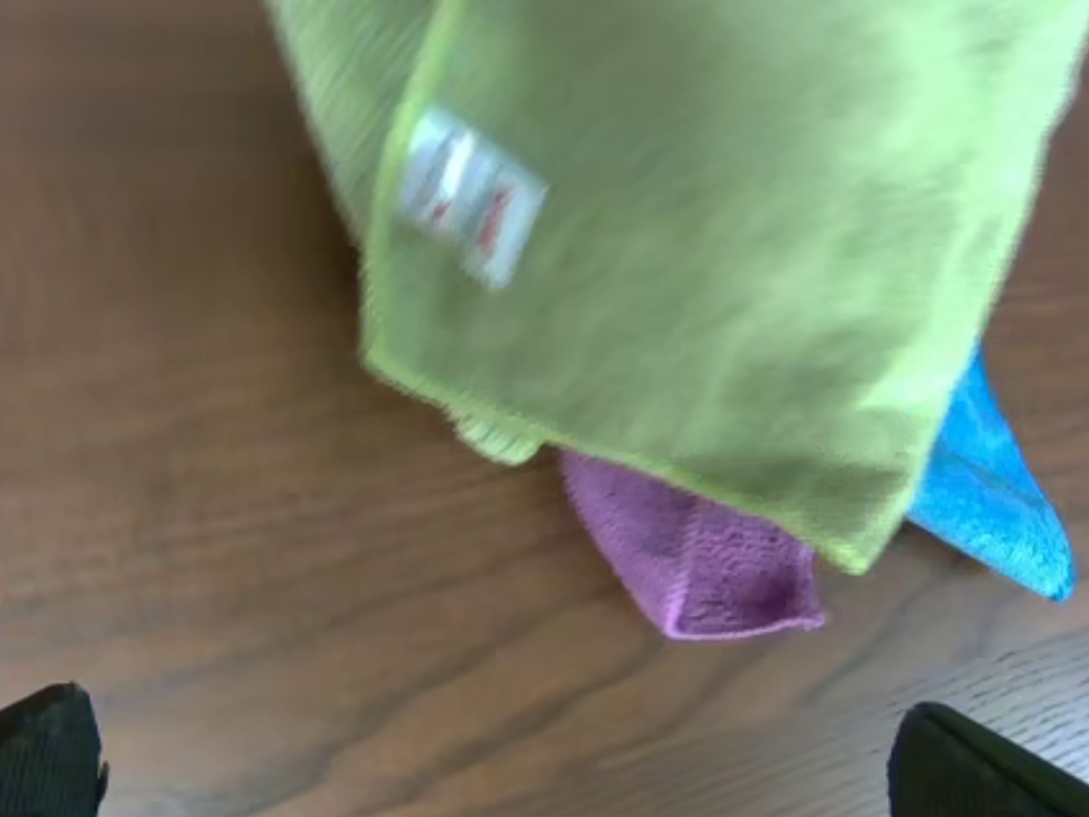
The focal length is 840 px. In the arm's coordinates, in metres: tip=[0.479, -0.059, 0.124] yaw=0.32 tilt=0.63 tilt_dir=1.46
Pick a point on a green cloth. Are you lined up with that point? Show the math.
Green cloth: at (784, 145)
Going straight down, the gripper lands at: (346, 655)
Offset right in the image: about 0.075 m
Offset up in the image: about 0.108 m
Image right, in the arm's axes = (cos(yaw), sin(yaw)) = (cos(0.32), sin(0.32)) = (0.949, 0.315)
Image up, in the arm's axes = (-sin(yaw), cos(yaw)) = (-0.315, 0.949)
Move = offset right * image right + offset up * image up = 0.075 * (0.949, 0.315) + 0.108 * (-0.315, 0.949) = (0.037, 0.126) m
Target = tip + move = (0.479, -0.059) + (0.037, 0.126) = (0.516, 0.067) m
Distance to move = sqrt(0.037^2 + 0.126^2) = 0.131 m
Lined up (within 0.02 m)? 0.131 >= 0.02, so no
